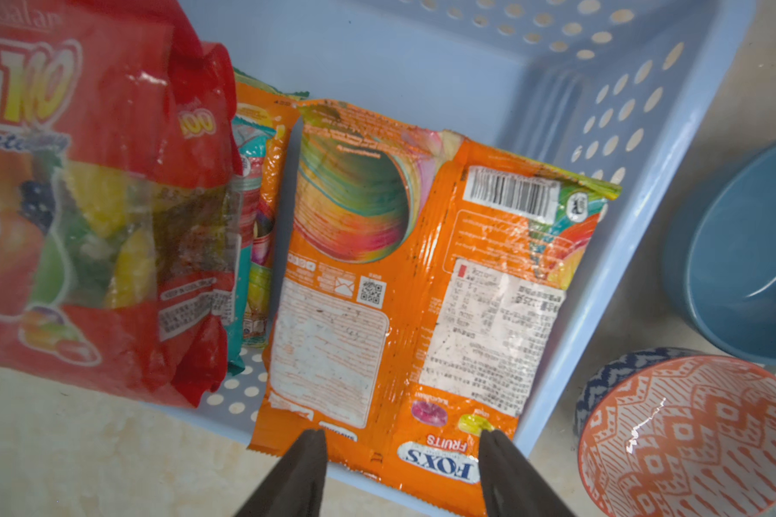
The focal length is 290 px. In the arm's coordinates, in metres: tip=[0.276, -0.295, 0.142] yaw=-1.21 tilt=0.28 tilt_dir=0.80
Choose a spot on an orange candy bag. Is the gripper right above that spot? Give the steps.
Orange candy bag: at (431, 270)
Going straight down, the gripper lands at: (404, 367)
Offset right in the picture ≈ 0.012 m
Offset up in the picture ≈ 0.044 m
Picture right, in the arm's axes = (cos(yaw), sin(yaw)) = (cos(-1.21), sin(-1.21)) = (0.353, -0.936)
Picture up, in the arm's axes = (-sin(yaw), cos(yaw)) = (0.936, 0.353)
Move = offset right · picture right + offset up · picture up = 0.012 · (0.353, -0.936) + 0.044 · (0.936, 0.353) = (0.045, 0.004) m
New position = tip + move = (0.276, -0.295) + (0.045, 0.004) = (0.321, -0.291) m
Distance to move = √(0.045² + 0.004²) = 0.045 m
Lined up (within 0.02 m)? 0.045 ≥ 0.02, so no
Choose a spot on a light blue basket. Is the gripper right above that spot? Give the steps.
Light blue basket: at (569, 81)
Going straight down, the gripper lands at: (404, 367)
Offset right in the picture ≈ 0.089 m
Offset up in the picture ≈ 0.135 m
Picture right, in the arm's axes = (cos(yaw), sin(yaw)) = (cos(-1.21), sin(-1.21)) = (0.353, -0.936)
Picture up, in the arm's axes = (-sin(yaw), cos(yaw)) = (0.936, 0.353)
Move = offset right · picture right + offset up · picture up = 0.089 · (0.353, -0.936) + 0.135 · (0.936, 0.353) = (0.158, -0.036) m
New position = tip + move = (0.276, -0.295) + (0.158, -0.036) = (0.434, -0.331) m
Distance to move = √(0.158² + (-0.036)²) = 0.162 m
Lined up (within 0.02 m)? 0.162 ≥ 0.02, so no
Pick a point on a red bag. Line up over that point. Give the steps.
Red bag: at (103, 104)
Going straight down, the gripper lands at: (404, 367)
Offset right in the picture ≈ -0.099 m
Offset up in the picture ≈ 0.100 m
Picture right, in the arm's axes = (cos(yaw), sin(yaw)) = (cos(-1.21), sin(-1.21)) = (0.353, -0.936)
Picture up, in the arm's axes = (-sin(yaw), cos(yaw)) = (0.936, 0.353)
Move = offset right · picture right + offset up · picture up = -0.099 · (0.353, -0.936) + 0.100 · (0.936, 0.353) = (0.059, 0.128) m
New position = tip + move = (0.276, -0.295) + (0.059, 0.128) = (0.335, -0.167) m
Distance to move = √(0.059² + 0.128²) = 0.141 m
Lined up to begin with (within 0.02 m)? 0.141 ≥ 0.02, so no
